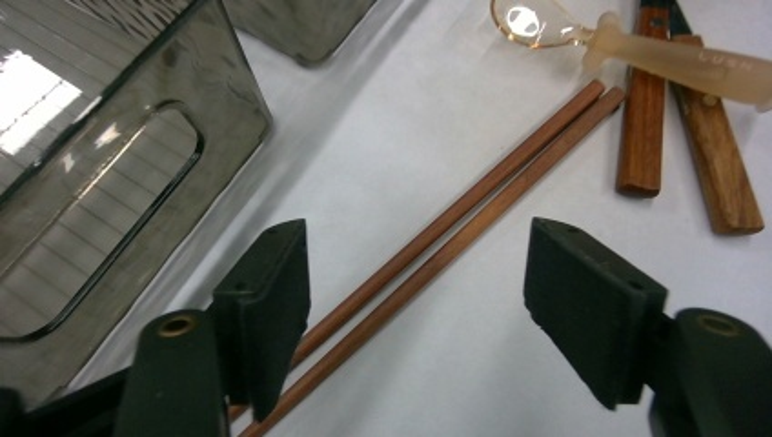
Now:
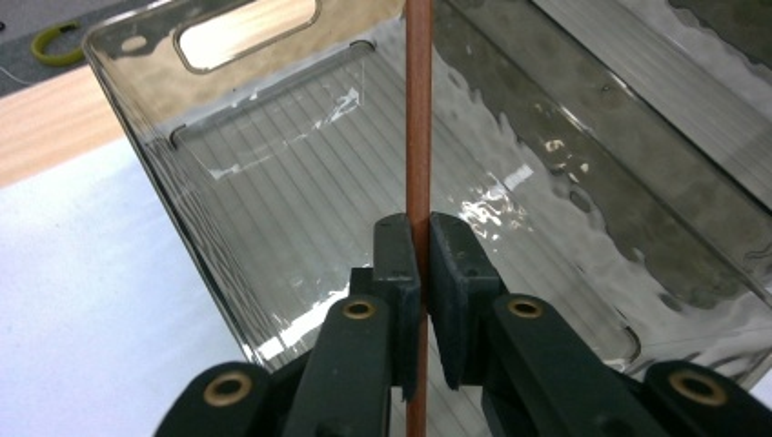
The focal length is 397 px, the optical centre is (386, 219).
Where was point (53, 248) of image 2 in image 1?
out of view
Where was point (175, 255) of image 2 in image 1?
out of view
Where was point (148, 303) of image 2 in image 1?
out of view
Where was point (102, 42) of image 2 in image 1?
out of view
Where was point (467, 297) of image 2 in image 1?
on the gripper
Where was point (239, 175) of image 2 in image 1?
out of view
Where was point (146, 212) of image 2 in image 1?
out of view
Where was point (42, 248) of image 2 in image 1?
out of view
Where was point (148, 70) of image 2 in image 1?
out of view
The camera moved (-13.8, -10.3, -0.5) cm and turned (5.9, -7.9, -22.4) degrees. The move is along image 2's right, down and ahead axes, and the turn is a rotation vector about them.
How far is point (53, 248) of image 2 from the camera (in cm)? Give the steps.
Same point in image 1: out of view, so can't triangulate
Depth by eye ≈ 21.4 cm
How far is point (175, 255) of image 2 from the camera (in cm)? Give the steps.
Same point in image 1: out of view, so can't triangulate
Depth by eye ≈ 21.5 cm
